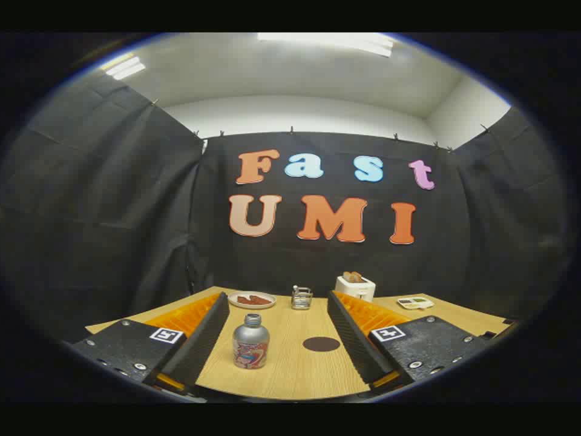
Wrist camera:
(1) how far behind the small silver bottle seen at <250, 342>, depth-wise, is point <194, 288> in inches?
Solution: ~30.9 inches
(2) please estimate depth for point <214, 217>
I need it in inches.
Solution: ~45.2 inches
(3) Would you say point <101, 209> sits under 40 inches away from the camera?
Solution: Yes
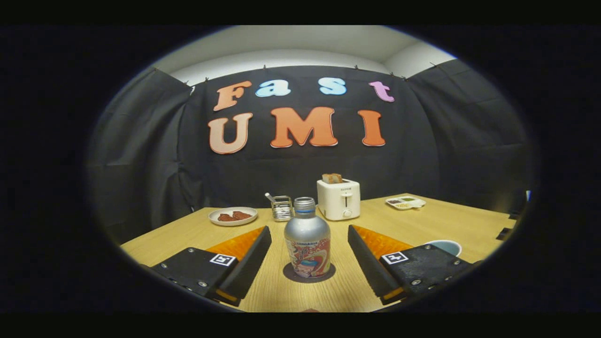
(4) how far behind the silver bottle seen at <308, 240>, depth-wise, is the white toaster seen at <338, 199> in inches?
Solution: ~11.9 inches
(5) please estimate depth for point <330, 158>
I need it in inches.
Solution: ~33.1 inches
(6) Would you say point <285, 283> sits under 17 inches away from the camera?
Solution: Yes
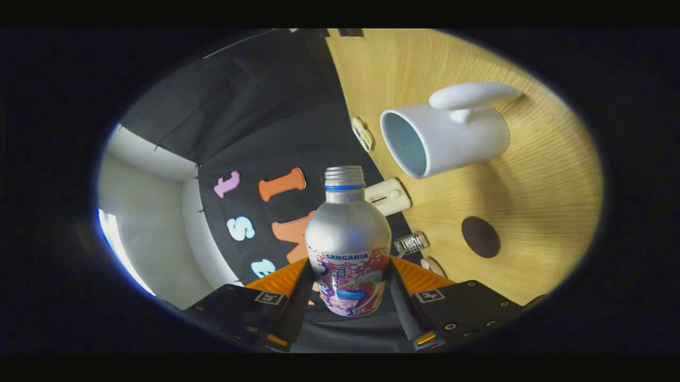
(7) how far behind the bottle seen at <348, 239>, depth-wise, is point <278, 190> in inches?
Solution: ~31.5 inches
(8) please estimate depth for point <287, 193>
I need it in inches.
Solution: ~35.2 inches
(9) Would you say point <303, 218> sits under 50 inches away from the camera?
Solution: Yes
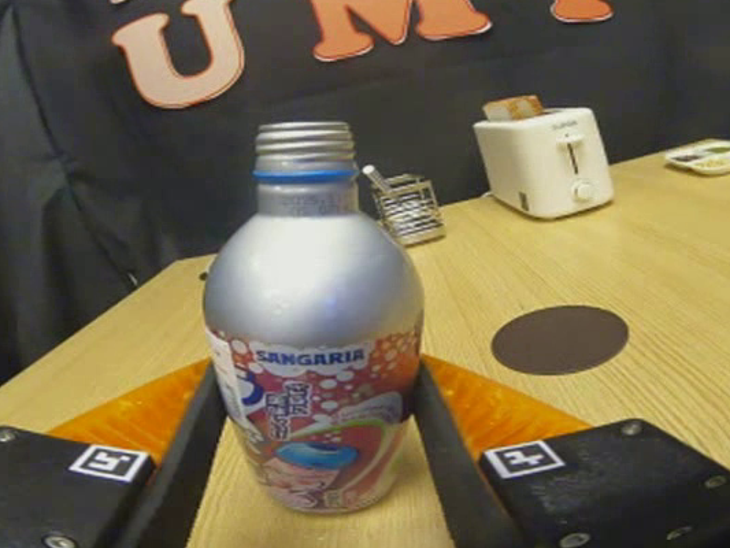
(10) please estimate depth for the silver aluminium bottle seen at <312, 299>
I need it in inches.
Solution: ~3.9 inches
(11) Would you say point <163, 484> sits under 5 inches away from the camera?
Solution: Yes
